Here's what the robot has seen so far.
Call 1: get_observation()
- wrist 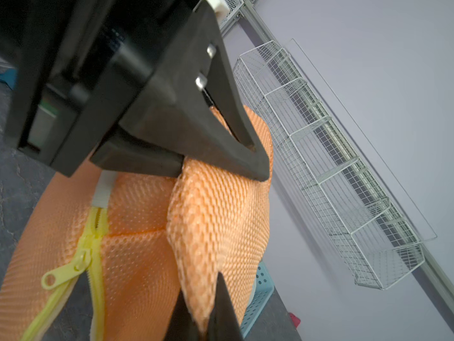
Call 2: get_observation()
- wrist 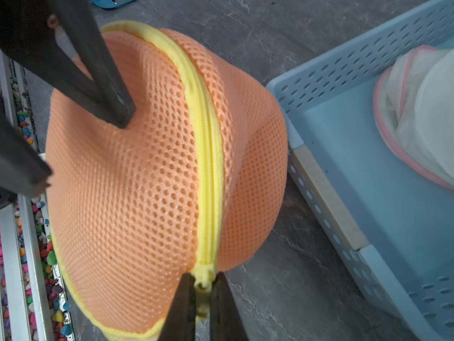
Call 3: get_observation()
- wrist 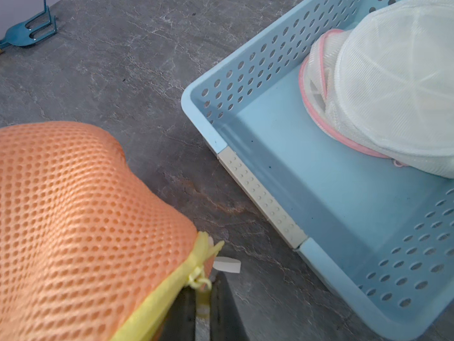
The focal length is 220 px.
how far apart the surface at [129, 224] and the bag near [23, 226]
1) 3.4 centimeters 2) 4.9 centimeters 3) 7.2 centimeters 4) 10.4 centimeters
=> 2
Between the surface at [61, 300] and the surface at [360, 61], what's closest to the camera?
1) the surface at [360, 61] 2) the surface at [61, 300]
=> 2
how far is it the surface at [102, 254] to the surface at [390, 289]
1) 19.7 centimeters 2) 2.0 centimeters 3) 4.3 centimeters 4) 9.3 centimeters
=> 1
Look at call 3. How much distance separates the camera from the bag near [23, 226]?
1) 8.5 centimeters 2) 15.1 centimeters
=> 1
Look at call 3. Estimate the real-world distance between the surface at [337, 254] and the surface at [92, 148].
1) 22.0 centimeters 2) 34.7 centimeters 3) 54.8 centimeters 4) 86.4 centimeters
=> 1
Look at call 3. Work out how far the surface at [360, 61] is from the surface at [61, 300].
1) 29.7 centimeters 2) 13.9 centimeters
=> 1
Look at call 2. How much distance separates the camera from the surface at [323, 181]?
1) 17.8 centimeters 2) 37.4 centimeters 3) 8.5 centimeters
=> 1
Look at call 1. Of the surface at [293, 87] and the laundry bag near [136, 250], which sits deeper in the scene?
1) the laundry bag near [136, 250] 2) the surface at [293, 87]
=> 2
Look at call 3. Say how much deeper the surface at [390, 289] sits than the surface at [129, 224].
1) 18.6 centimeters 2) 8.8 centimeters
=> 2
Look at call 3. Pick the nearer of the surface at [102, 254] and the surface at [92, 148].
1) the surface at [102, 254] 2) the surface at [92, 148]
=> 1
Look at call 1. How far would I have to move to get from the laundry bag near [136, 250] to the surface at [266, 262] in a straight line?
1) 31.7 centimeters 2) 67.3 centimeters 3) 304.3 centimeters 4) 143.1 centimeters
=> 2
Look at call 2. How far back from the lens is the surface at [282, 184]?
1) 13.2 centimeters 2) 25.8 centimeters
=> 1
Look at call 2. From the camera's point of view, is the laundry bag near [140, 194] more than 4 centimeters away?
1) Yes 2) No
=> 1
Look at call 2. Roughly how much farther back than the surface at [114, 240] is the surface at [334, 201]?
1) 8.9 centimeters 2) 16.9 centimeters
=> 1
